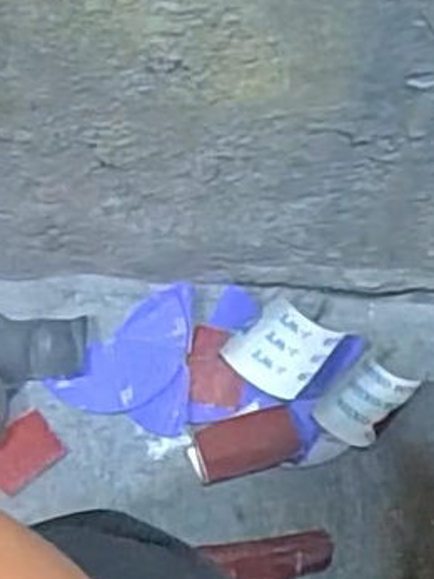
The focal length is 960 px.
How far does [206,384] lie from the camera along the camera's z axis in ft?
2.942

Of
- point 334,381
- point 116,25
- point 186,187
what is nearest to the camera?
point 116,25

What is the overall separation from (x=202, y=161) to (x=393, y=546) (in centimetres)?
37.9

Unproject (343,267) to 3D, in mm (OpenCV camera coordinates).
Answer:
(117, -19, 896)

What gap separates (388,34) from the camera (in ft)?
2.150

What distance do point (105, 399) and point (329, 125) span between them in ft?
1.067

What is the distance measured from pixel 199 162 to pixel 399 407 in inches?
11.91

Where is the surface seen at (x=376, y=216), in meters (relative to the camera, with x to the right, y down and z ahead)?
(0.137, -0.062, 0.832)

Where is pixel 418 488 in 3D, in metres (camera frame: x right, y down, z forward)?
(0.184, 0.182, 0.871)

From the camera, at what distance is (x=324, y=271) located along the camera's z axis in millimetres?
903

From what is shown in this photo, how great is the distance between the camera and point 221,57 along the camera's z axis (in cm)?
67.8

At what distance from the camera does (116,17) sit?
649 millimetres

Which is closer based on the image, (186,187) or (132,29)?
(132,29)

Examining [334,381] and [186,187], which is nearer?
[186,187]

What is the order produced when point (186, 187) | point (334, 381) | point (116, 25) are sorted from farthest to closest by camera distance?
point (334, 381) → point (186, 187) → point (116, 25)

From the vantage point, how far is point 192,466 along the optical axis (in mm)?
869

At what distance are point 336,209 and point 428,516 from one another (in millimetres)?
290

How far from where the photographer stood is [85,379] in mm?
882

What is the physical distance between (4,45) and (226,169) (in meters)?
0.204

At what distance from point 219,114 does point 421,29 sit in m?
0.159

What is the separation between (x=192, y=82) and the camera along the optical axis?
2.295 ft

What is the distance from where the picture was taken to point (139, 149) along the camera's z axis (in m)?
0.765

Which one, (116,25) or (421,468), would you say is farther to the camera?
(421,468)
